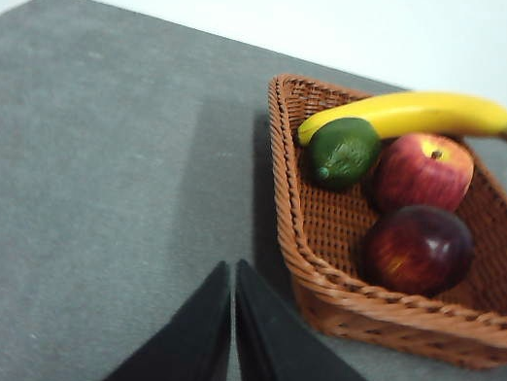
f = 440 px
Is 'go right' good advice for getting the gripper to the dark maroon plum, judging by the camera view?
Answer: yes
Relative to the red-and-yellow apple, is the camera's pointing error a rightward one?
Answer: no
